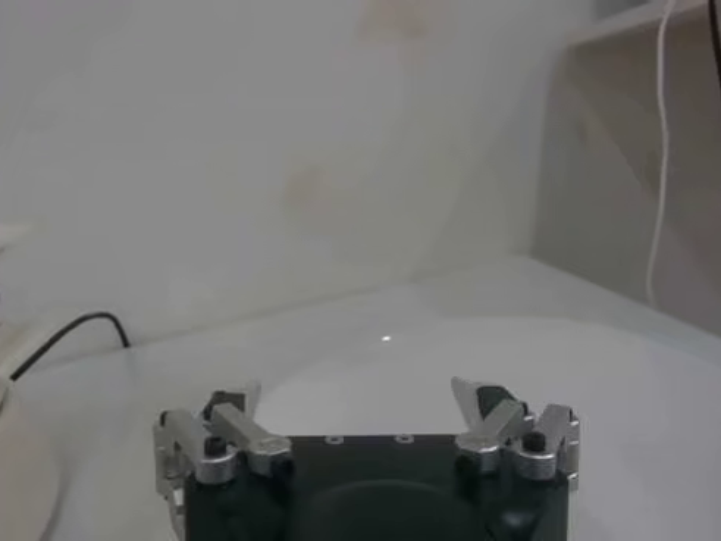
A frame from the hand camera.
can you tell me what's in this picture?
a robot gripper with metal fingers and a dark body is held open over an empty-looking white surface, with pale walls behind it and a couple of cables at the sides.
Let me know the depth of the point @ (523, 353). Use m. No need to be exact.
0.38 m
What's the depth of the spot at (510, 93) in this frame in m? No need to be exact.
0.61 m
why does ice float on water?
ice is less dense than liquid water because its molecules spread out into an open crystal structure as it freezes.
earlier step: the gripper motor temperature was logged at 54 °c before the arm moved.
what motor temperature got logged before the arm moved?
it was logged at 54 °c.
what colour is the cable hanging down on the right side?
white
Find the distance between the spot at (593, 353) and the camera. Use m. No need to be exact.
0.35 m
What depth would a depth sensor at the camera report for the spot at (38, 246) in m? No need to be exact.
0.54 m
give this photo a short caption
open gripper facing a bare white corner
